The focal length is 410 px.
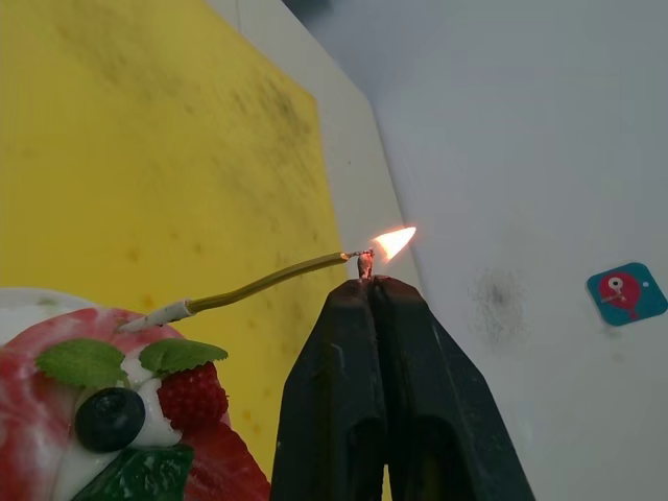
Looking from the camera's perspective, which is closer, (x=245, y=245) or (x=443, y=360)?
(x=443, y=360)

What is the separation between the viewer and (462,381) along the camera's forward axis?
65 millimetres

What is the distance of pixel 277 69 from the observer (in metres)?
0.46

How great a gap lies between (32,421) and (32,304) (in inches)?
2.84

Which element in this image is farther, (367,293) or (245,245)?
(245,245)

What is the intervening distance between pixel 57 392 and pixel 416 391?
9.0 centimetres

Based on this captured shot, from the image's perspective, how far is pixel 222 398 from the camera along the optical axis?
0.12 metres

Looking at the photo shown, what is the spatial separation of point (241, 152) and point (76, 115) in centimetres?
13.8

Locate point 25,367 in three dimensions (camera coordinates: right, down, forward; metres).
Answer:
(-0.077, 0.029, 0.100)

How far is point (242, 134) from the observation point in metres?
0.35

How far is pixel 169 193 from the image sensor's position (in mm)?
253

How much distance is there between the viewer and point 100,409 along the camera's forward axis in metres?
0.10

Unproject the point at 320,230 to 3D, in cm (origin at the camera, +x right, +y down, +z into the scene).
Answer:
(-1.5, -1.9, 40.6)

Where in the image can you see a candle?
(267, 280)

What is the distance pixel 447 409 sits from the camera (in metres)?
0.06

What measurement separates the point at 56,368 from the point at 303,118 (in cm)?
41.6

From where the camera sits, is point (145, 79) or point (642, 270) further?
point (642, 270)

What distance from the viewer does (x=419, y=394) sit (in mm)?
62
